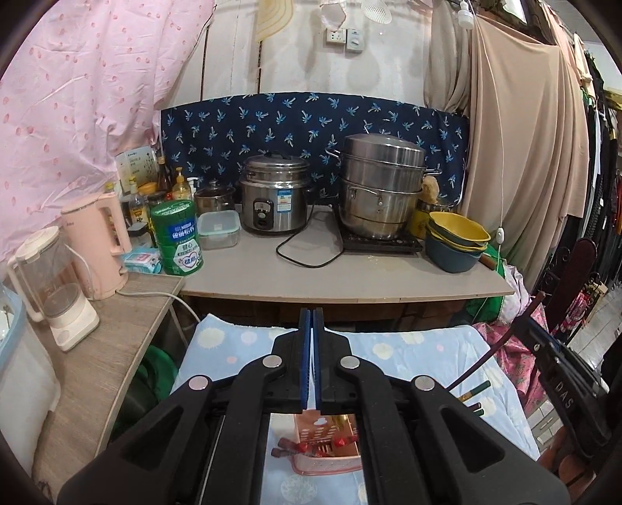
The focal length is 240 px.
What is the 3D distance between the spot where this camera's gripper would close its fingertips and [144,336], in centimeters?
42.7

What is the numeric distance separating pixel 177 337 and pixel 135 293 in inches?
8.39

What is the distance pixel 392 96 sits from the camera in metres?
0.920

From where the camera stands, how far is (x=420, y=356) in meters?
0.439

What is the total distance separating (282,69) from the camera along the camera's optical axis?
0.843 meters

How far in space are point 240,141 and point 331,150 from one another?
39.2 cm

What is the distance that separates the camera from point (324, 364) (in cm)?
8.3

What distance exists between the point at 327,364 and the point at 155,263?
657 millimetres

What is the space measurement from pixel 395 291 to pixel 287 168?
19.59 inches

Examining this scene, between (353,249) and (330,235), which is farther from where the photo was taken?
(330,235)

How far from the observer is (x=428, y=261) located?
0.749 m

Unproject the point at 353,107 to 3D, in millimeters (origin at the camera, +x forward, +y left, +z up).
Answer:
(849, -174, 599)

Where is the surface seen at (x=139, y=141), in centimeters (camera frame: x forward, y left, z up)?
(75.4, 74.6, 47.8)

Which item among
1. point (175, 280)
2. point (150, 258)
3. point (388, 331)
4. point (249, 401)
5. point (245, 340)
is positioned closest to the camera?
point (249, 401)

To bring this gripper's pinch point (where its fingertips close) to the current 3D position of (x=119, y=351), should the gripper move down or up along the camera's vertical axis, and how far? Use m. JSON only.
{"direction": "down", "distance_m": 0.157}

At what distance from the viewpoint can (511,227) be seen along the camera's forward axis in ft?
3.083

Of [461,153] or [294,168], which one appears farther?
[461,153]

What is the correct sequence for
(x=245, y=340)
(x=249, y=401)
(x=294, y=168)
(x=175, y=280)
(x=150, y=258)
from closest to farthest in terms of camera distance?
(x=249, y=401) → (x=245, y=340) → (x=175, y=280) → (x=150, y=258) → (x=294, y=168)

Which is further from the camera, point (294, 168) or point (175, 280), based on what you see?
point (294, 168)

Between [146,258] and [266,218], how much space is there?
1.332 ft

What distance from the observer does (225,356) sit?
407mm

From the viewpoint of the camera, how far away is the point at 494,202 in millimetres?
882

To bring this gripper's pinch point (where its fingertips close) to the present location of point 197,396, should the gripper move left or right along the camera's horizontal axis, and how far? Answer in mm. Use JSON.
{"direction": "left", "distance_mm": 35}

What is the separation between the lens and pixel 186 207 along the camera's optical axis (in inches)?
21.50

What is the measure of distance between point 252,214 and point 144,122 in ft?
2.146

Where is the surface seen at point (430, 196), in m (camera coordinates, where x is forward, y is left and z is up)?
(0.804, -0.449, 0.209)

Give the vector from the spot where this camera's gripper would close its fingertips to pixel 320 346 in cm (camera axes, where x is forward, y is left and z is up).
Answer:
(-3.6, -0.4, -0.5)
